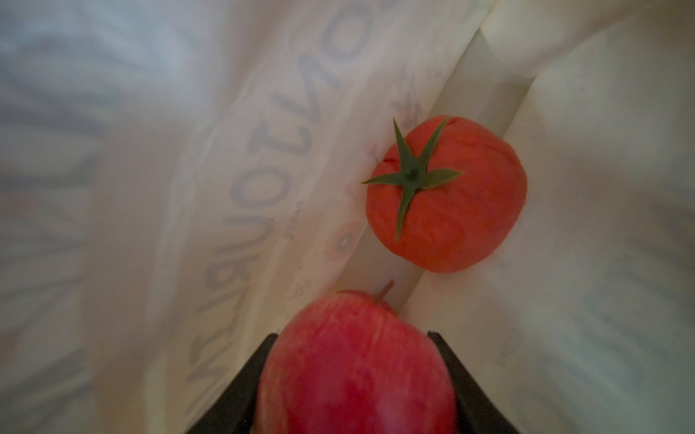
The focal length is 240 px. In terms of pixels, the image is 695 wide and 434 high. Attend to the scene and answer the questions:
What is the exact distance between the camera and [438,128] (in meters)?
0.116

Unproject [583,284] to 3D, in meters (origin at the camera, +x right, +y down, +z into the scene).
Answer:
(0.103, 0.031, 0.108)

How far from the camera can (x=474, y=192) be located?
109 millimetres

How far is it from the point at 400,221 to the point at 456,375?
0.206 feet

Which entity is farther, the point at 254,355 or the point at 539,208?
the point at 539,208

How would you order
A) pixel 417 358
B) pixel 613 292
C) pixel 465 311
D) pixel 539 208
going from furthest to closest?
pixel 465 311 > pixel 539 208 > pixel 613 292 > pixel 417 358

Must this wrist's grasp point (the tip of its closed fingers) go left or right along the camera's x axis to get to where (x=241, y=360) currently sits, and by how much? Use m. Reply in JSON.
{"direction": "left", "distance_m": 0.062}

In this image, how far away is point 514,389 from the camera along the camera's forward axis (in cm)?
12.3

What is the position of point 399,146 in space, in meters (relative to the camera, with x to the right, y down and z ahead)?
(0.023, -0.028, 0.118)

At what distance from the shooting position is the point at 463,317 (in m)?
0.148

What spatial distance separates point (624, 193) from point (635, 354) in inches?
2.36

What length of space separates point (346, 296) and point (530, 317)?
4.11 inches

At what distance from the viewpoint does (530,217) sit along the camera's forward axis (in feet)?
0.420

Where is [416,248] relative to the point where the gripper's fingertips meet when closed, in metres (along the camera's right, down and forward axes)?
(0.033, -0.032, 0.027)

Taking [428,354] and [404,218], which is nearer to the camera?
[428,354]

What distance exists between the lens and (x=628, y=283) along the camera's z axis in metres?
0.098

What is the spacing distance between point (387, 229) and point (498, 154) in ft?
0.197

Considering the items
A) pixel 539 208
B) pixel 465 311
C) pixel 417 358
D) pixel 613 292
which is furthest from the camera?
pixel 465 311

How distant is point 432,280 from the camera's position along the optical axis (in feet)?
0.555

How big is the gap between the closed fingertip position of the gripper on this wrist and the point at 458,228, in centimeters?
6.7

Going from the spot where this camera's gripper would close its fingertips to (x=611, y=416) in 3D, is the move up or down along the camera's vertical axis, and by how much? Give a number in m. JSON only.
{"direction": "down", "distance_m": 0.027}

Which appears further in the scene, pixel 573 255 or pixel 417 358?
pixel 573 255

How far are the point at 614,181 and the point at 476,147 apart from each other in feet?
0.195

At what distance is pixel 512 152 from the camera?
11.4 centimetres

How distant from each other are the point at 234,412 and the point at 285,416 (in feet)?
0.050

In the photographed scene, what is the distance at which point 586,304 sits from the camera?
4.19 inches

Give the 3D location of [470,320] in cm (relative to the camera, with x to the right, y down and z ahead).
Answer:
(7.1, 6.2, 14.5)
